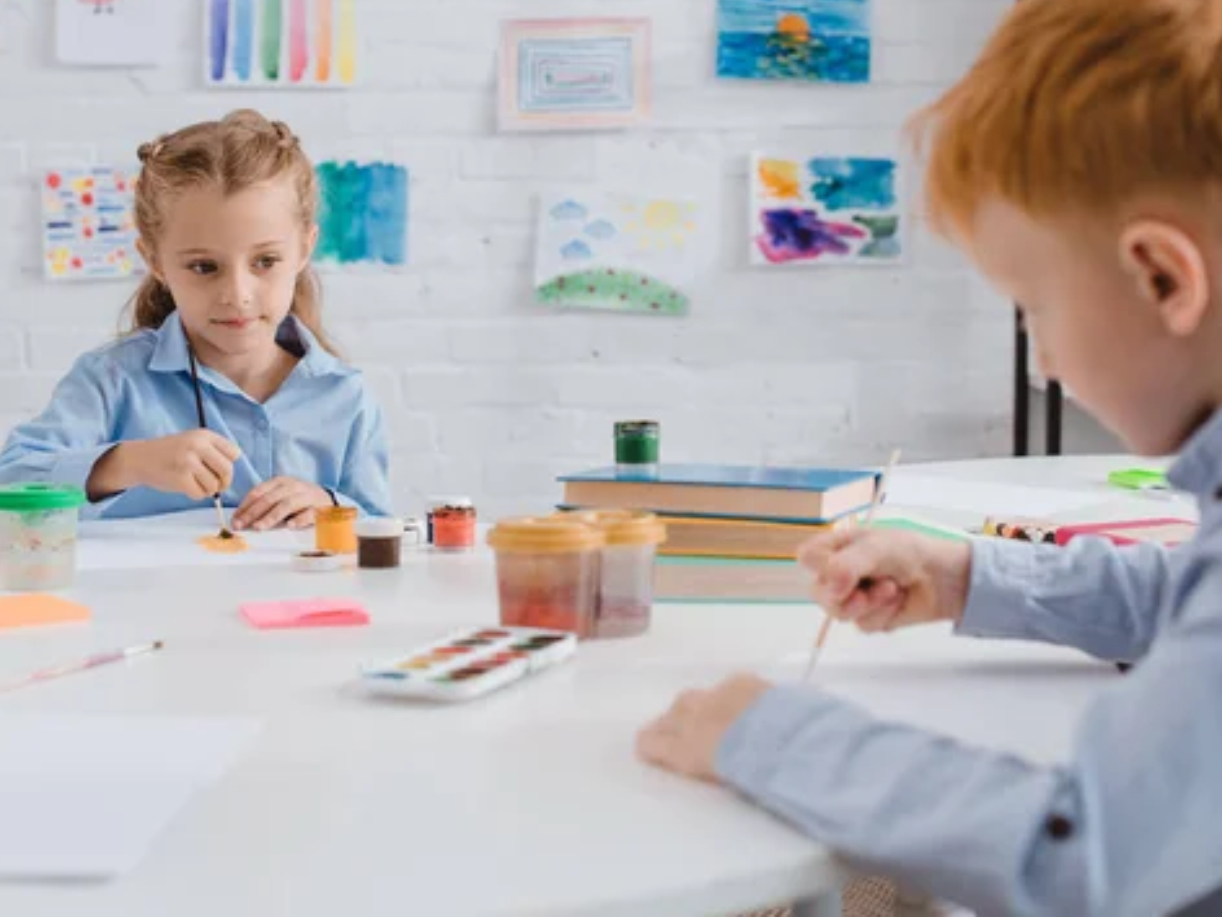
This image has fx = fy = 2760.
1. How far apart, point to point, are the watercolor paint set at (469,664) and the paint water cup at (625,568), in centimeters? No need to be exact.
17 cm
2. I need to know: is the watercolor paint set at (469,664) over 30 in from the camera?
yep
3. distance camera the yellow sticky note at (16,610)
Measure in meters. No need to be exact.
1.84 m
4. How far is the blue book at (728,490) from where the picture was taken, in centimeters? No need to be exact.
188 cm
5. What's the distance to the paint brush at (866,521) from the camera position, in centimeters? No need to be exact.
190 cm
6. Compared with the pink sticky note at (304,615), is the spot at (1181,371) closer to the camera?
yep
